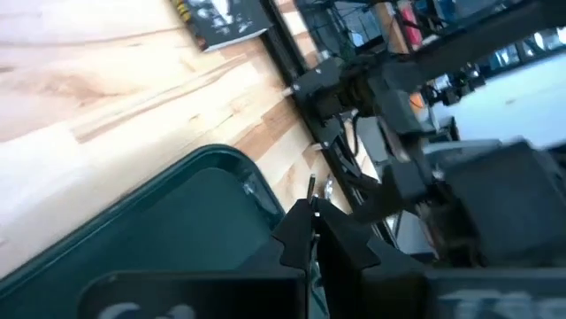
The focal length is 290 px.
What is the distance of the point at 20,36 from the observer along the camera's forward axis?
211 mm

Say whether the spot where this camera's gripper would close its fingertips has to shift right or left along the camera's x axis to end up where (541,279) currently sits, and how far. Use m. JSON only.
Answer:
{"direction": "right", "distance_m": 0.021}

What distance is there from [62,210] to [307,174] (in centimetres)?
32.9

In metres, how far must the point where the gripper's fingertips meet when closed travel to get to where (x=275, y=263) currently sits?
0.051

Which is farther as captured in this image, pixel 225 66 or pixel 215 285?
pixel 225 66

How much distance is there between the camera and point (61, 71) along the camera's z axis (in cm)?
22.5

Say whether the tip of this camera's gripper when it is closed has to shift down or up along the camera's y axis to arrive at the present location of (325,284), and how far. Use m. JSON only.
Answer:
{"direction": "down", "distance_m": 0.018}

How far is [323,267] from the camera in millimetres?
90

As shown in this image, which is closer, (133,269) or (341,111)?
(133,269)

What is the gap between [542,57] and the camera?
12.112 ft

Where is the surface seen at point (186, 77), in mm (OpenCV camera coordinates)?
(-112, -96, 322)

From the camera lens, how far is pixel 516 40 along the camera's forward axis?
1.136ft

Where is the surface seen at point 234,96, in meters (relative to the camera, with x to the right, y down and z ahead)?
(-0.067, -0.087, 0.379)

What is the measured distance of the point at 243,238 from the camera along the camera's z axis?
0.328 m

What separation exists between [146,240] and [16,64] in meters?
0.161

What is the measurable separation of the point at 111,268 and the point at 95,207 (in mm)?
49

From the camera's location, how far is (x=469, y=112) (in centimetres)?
414.6

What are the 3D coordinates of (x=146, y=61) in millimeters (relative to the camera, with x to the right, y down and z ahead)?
(-141, -102, 288)

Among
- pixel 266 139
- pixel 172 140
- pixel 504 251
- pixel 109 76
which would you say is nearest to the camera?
pixel 504 251

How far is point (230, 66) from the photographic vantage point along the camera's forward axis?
1.269 feet

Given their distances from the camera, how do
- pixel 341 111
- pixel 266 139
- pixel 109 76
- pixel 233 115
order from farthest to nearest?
pixel 341 111, pixel 266 139, pixel 233 115, pixel 109 76

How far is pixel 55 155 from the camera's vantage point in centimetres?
20.8

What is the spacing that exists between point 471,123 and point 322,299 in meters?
4.665

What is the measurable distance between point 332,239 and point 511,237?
137 mm

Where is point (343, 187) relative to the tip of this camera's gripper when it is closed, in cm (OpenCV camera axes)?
(9.9, 2.8, 42.9)

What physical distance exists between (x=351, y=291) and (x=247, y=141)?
323 mm

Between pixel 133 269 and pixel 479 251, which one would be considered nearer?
pixel 479 251
